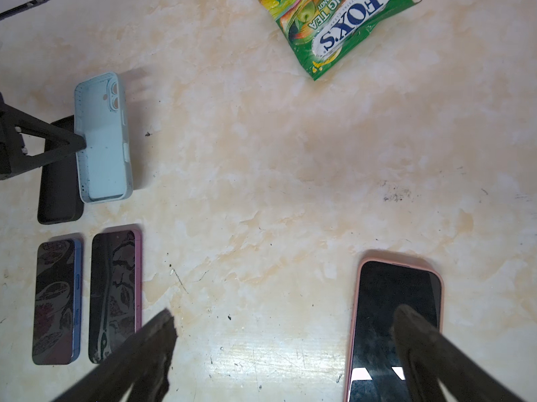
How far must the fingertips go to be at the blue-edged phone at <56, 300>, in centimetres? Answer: 37.1 centimetres
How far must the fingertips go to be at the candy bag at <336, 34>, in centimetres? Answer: 27.2 centimetres
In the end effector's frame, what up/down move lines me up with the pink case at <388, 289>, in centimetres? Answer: down: 8.4 centimetres
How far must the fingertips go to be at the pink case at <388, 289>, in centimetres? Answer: 15.7 centimetres
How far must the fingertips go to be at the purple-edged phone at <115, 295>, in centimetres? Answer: 28.6 centimetres
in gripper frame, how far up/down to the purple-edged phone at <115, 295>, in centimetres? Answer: down: 14.7 centimetres
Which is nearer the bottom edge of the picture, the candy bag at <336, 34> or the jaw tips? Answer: the jaw tips
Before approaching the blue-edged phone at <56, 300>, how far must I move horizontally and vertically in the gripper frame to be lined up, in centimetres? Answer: left: 29.6 centimetres and down: 16.9 centimetres
